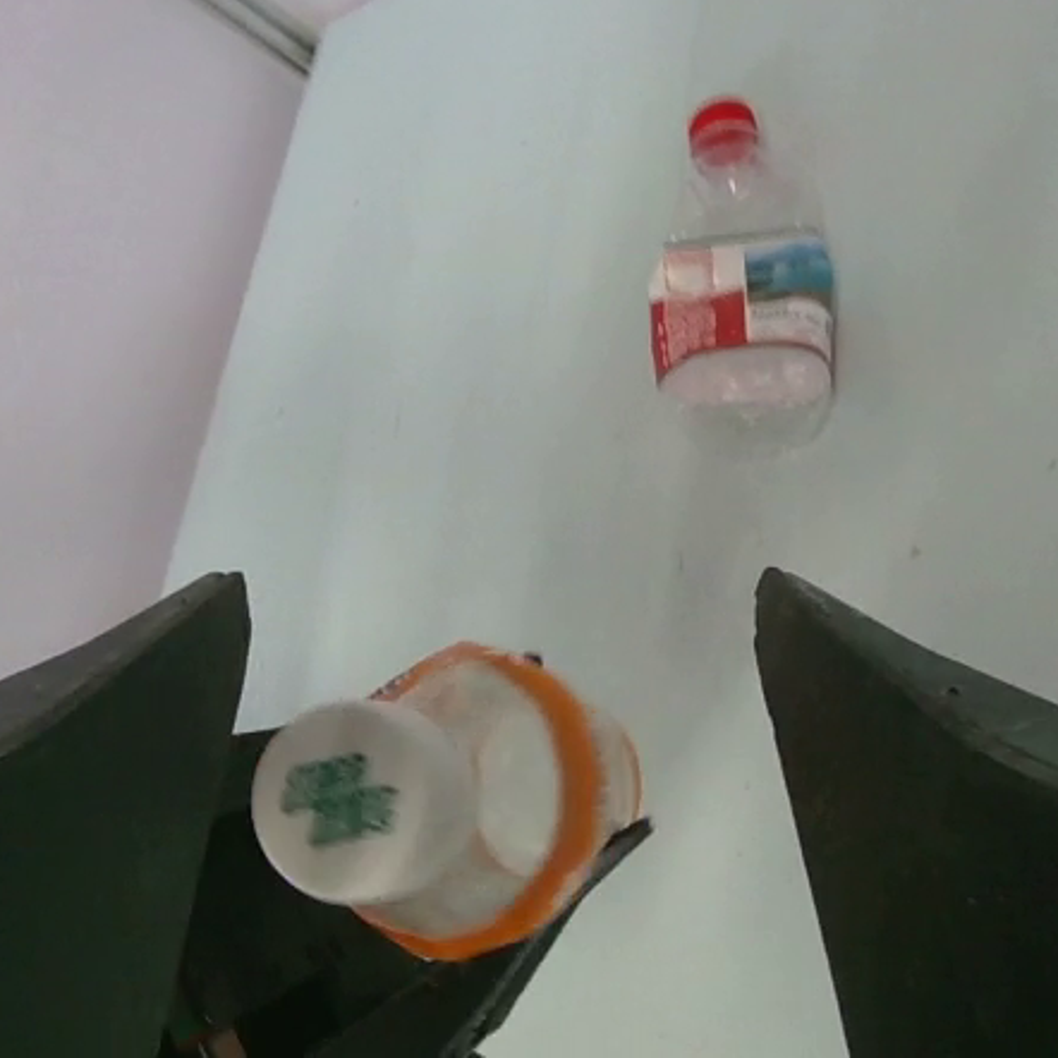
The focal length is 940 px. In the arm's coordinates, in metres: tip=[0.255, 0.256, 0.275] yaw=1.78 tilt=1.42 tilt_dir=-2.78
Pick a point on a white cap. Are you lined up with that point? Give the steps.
White cap: at (365, 800)
Spot straight below the gripper: (1020, 784)
Gap right in the picture: about -0.024 m
Gap up in the picture: about -0.031 m
Picture right, in the arm's axes = (cos(yaw), sin(yaw)) = (cos(1.78), sin(1.78)) = (-0.208, 0.978)
Picture up, in the arm's axes = (-sin(yaw), cos(yaw)) = (-0.978, -0.208)
Move = gap right * picture right + gap up * picture up = -0.024 * (-0.208, 0.978) + (-0.031) * (-0.978, -0.208) = (0.035, -0.017) m
Goal = tip + move = (0.255, 0.256) + (0.035, -0.017) = (0.290, 0.239) m
Length of the move = sqrt(0.035^2 + (-0.017)^2) = 0.039 m
Lined up (within 0.02 m)? 0.039 >= 0.02, so no
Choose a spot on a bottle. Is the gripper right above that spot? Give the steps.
Bottle: at (444, 805)
Spot straight below the gripper: (1020, 784)
Gap right in the picture: about -0.018 m
Gap up in the picture: about -0.030 m
Picture right, in the arm's axes = (cos(yaw), sin(yaw)) = (cos(1.78), sin(1.78)) = (-0.208, 0.978)
Picture up, in the arm's axes = (-sin(yaw), cos(yaw)) = (-0.978, -0.208)
Move = gap right * picture right + gap up * picture up = -0.018 * (-0.208, 0.978) + (-0.030) * (-0.978, -0.208) = (0.033, -0.011) m
Goal = tip + move = (0.255, 0.256) + (0.033, -0.011) = (0.288, 0.245) m
Length of the move = sqrt(0.033^2 + (-0.011)^2) = 0.035 m
Lined up (within 0.02 m)? 0.035 >= 0.02, so no
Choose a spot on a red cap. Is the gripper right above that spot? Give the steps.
Red cap: at (721, 135)
Spot straight below the gripper: (1020, 784)
Gap right in the picture: about -0.048 m
Gap up in the picture: about 0.298 m
Picture right, in the arm's axes = (cos(yaw), sin(yaw)) = (cos(1.78), sin(1.78)) = (-0.208, 0.978)
Picture up, in the arm's axes = (-sin(yaw), cos(yaw)) = (-0.978, -0.208)
Move = gap right * picture right + gap up * picture up = -0.048 * (-0.208, 0.978) + 0.298 * (-0.978, -0.208) = (-0.281, -0.109) m
Goal = tip + move = (0.255, 0.256) + (-0.281, -0.109) = (-0.026, 0.147) m
Length of the move = sqrt((-0.281)^2 + (-0.109)^2) = 0.301 m
Lined up (within 0.02 m)? 0.301 >= 0.02, so no
